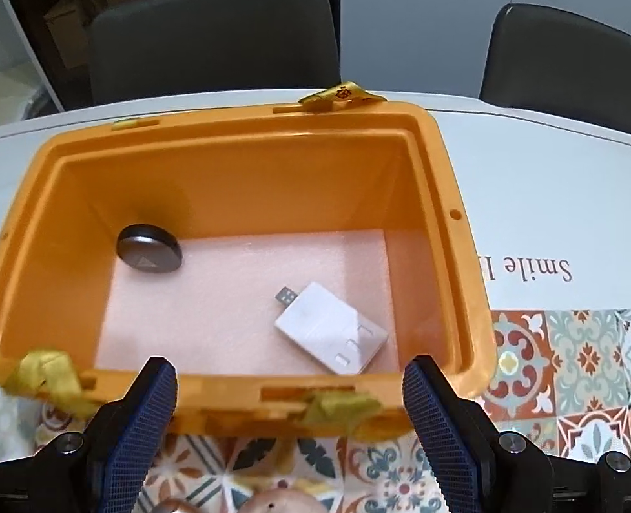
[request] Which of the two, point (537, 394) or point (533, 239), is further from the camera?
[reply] Point (533, 239)
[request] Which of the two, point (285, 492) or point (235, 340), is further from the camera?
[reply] Point (235, 340)
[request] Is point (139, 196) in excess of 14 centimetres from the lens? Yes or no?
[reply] Yes
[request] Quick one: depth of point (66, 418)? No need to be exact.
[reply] 28 centimetres
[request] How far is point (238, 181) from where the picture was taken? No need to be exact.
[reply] 30 centimetres
